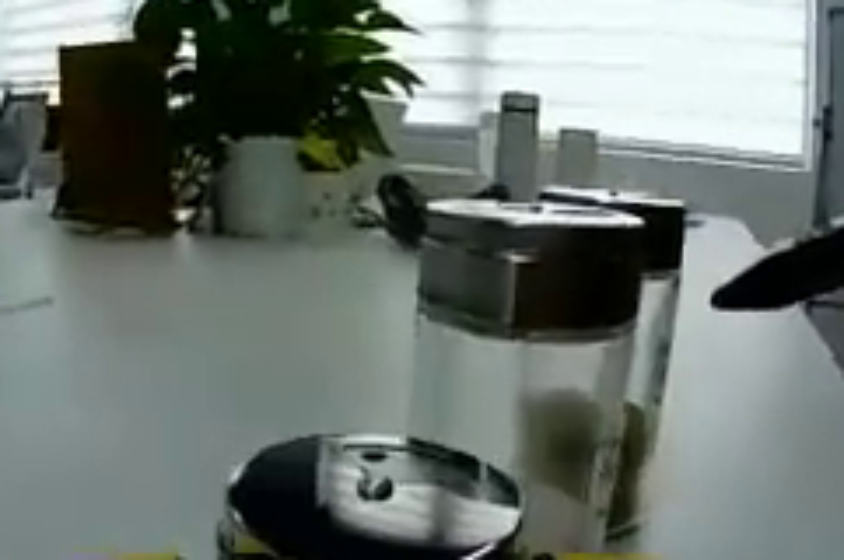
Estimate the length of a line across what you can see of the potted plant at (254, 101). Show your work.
Physical size ≈ 29.8 cm
Opposite edges: (174, 128), (390, 57)
Size in the image = sqrt((390 - 174)^2 + (128 - 57)^2) = 227 px
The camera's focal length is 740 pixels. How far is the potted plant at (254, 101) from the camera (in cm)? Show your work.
Depth = focal length * physical size / size in the image = 740 * 29.8 / 227 = 97.1 cm
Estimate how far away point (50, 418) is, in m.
0.32
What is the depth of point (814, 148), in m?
1.95
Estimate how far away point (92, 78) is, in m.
0.94
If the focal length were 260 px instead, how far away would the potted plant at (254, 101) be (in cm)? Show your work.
Depth = focal length * physical size / size in the image = 260 * 29.8 / 227 = 34.1 cm
